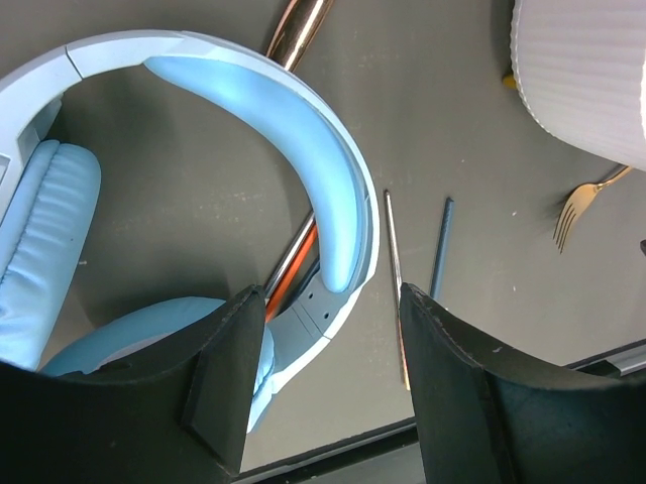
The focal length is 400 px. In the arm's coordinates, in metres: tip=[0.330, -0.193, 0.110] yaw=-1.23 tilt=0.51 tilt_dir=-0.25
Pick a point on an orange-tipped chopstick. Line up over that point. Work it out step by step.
Orange-tipped chopstick: at (281, 289)
Going straight down, the gripper lands at: (284, 209)
Offset right in the image ≈ -0.005 m
Offset up in the image ≈ -0.053 m
Image right, in the arm's axes = (cos(yaw), sin(yaw)) = (cos(-1.23), sin(-1.23)) = (0.334, -0.942)
Image up, in the arm's axes = (-sin(yaw), cos(yaw)) = (0.942, 0.334)
Move = offset right × image right + offset up × image up = -0.005 × (0.334, -0.942) + (-0.053) × (0.942, 0.334) = (-0.052, -0.013) m
Goal = tip + move = (0.330, -0.193) + (-0.052, -0.013) = (0.278, -0.206) m
Distance to move = √((-0.052)² + (-0.013)²) = 0.054 m
Already lined up (within 0.02 m)? 0.054 ≥ 0.02, so no
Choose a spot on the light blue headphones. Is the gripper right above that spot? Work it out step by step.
Light blue headphones: at (50, 178)
Going straight down, the gripper lands at: (284, 209)
Offset right in the image ≈ -0.089 m
Offset up in the image ≈ 0.045 m
Image right, in the arm's axes = (cos(yaw), sin(yaw)) = (cos(-1.23), sin(-1.23)) = (0.334, -0.942)
Image up, in the arm's axes = (-sin(yaw), cos(yaw)) = (0.942, 0.334)
Move = offset right × image right + offset up × image up = -0.089 × (0.334, -0.942) + 0.045 × (0.942, 0.334) = (0.013, 0.099) m
Goal = tip + move = (0.330, -0.193) + (0.013, 0.099) = (0.343, -0.094) m
Distance to move = √(0.013² + 0.099²) = 0.100 m
Lined up (within 0.02 m)? 0.100 ≥ 0.02, so no
